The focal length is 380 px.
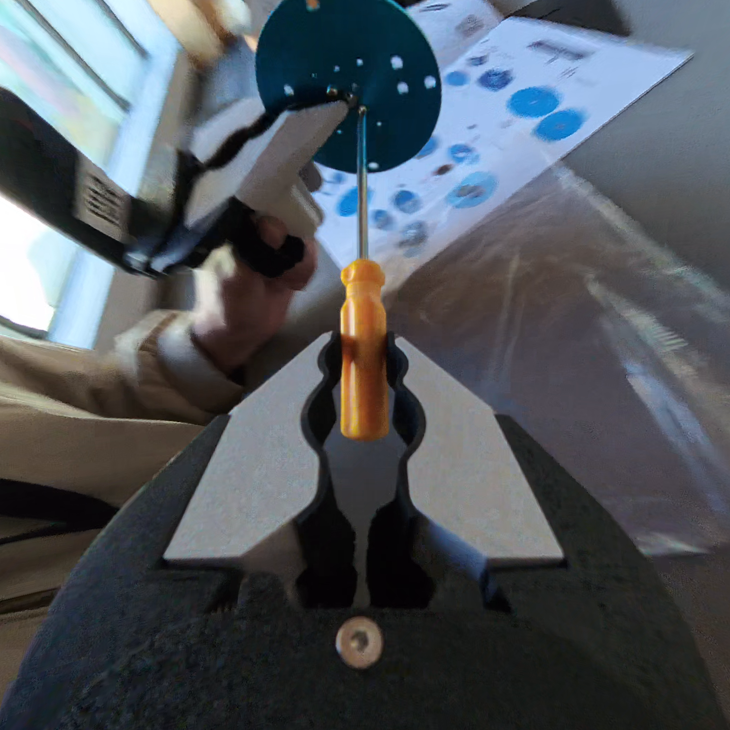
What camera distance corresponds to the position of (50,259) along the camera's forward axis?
2073mm

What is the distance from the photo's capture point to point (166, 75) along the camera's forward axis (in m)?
3.427

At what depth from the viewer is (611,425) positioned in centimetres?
18.7

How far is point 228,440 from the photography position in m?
0.087

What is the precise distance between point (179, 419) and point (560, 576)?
1.156 feet

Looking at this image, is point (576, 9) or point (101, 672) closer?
point (101, 672)

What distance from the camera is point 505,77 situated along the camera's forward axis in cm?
36.1

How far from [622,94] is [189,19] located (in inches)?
192.11

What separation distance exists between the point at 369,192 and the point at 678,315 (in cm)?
27.9

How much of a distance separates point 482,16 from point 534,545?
1.763ft

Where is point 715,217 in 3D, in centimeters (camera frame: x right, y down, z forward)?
(19.5, -8.1, 21.4)

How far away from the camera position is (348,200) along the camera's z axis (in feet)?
1.272

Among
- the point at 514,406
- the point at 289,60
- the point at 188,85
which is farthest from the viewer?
the point at 188,85

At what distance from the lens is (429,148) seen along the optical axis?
0.366m

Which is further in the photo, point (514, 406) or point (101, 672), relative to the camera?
point (514, 406)

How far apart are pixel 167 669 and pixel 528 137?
0.379m

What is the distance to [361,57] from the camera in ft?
0.504

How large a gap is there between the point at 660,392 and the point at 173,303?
7.688ft

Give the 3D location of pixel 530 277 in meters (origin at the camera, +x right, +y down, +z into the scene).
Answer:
(0.108, -0.055, 0.250)

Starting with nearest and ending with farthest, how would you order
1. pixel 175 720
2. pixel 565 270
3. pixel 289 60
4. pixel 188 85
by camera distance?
pixel 175 720
pixel 289 60
pixel 565 270
pixel 188 85

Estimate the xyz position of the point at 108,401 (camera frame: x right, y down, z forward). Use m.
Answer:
(-0.240, 0.037, 0.359)

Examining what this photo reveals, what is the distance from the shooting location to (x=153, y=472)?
0.896 ft

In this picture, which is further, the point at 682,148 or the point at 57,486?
the point at 682,148
